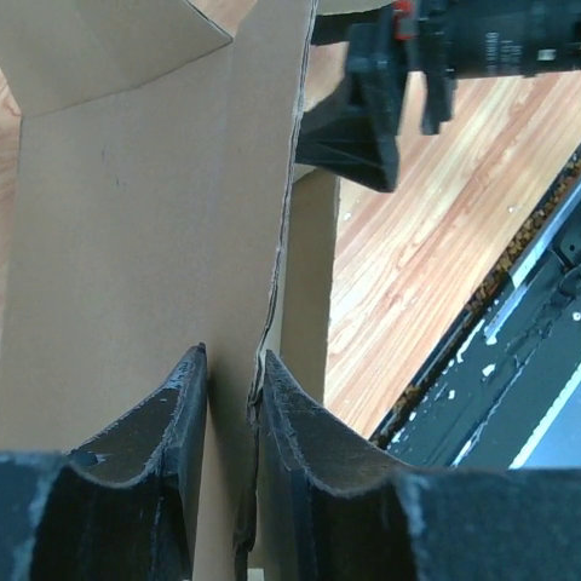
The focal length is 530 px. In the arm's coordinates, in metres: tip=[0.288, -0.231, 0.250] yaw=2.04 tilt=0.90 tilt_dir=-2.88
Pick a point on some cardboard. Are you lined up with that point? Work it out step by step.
Cardboard: pixel (160, 102)
Spot straight below the gripper: (230, 356)
Error right in the image ≈ -0.014 m
Error up in the image ≈ 0.089 m
Image right, in the arm's axes = (cos(yaw), sin(yaw)) = (cos(2.04), sin(2.04)) = (-0.452, 0.892)
Image up, in the arm's axes = (-sin(yaw), cos(yaw)) = (-0.892, -0.452)
Move = error right · image right + error up · image up = -0.014 · (-0.452, 0.892) + 0.089 · (-0.892, -0.452) = (-0.073, -0.053) m
Target = tip + move = (0.288, -0.231) + (-0.073, -0.053) = (0.215, -0.284) m
Distance to move = √((-0.073)² + (-0.053)²) = 0.090 m
Lined up (within 0.02 m)? 0.090 ≥ 0.02, so no
